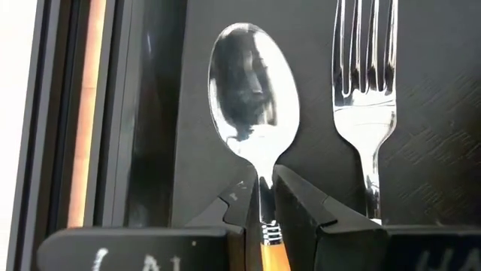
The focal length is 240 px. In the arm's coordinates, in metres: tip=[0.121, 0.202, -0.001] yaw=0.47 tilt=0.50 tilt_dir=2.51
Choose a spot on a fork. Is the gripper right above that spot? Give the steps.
Fork: pixel (363, 91)
Spot straight below the gripper: (266, 179)
Offset right in the picture ≈ 0.044 m
Offset up in the picture ≈ 0.040 m
Picture right, in the arm's axes = (cos(yaw), sin(yaw)) = (cos(0.47), sin(0.47)) = (0.892, 0.453)
Picture up, in the arm's axes = (-sin(yaw), cos(yaw)) = (-0.453, 0.892)
Move = offset right × picture right + offset up × picture up = 0.044 × (0.892, 0.453) + 0.040 × (-0.453, 0.892) = (0.021, 0.056) m
Target = tip + move = (0.121, 0.202) + (0.021, 0.056) = (0.142, 0.258) m
Length of the move = √(0.021² + 0.056²) = 0.060 m
Lined up (within 0.02 m)? 0.060 ≥ 0.02, so no
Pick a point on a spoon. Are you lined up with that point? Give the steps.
Spoon: pixel (252, 91)
Spot straight below the gripper: (266, 179)
Offset right in the picture ≈ -0.006 m
Offset up in the picture ≈ 0.043 m
Picture right, in the arm's axes = (cos(yaw), sin(yaw)) = (cos(0.47), sin(0.47)) = (0.892, 0.453)
Picture up, in the arm's axes = (-sin(yaw), cos(yaw)) = (-0.453, 0.892)
Move = offset right × picture right + offset up × picture up = -0.006 × (0.892, 0.453) + 0.043 × (-0.453, 0.892) = (-0.025, 0.036) m
Target = tip + move = (0.121, 0.202) + (-0.025, 0.036) = (0.096, 0.238) m
Length of the move = √((-0.025)² + 0.036²) = 0.044 m
Lined up (within 0.02 m)? 0.044 ≥ 0.02, so no
